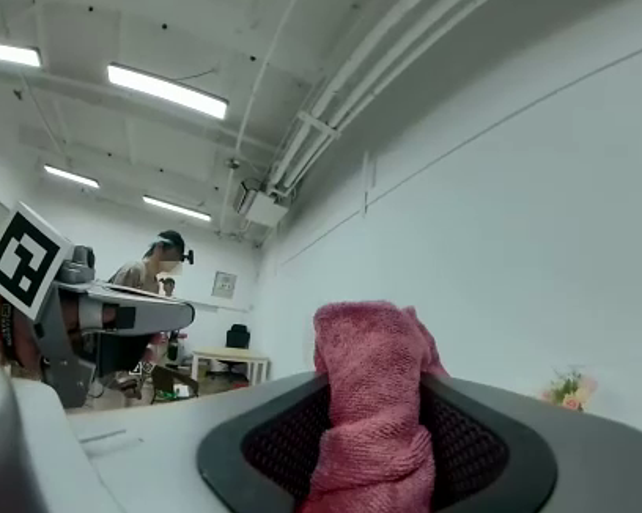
Tell me the distance between the surface at x=457, y=125 and the surface at x=491, y=164.
Options: 8.2 inches | 16.5 inches
16.5 inches
Tell me the distance between the surface at x=542, y=123 and the cloth near x=370, y=438.
Options: 29.3 inches | 47.0 inches
47.0 inches
Tell me the distance between the surface at x=227, y=365 and the surface at x=513, y=328.
Options: 113.6 inches | 203.4 inches | 364.2 inches
203.4 inches
Tell me the distance between the surface at x=560, y=381 and the surface at x=191, y=274.
Options: 148.8 inches | 234.4 inches
234.4 inches
